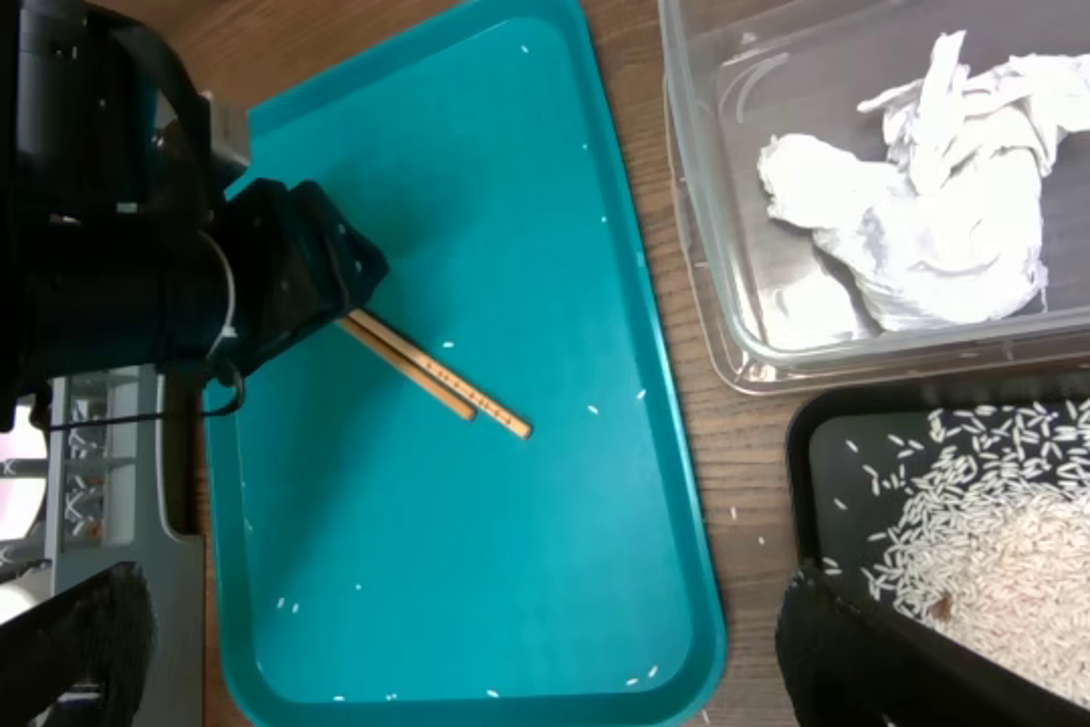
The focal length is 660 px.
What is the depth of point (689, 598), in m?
0.311
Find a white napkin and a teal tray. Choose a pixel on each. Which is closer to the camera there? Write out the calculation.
White napkin: at (927, 219), depth ≈ 25.9 cm
Teal tray: at (483, 562), depth ≈ 35.8 cm
Comparison: 25.9 < 35.8
Answer: white napkin
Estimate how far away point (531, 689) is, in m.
0.338
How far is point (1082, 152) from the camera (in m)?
0.266
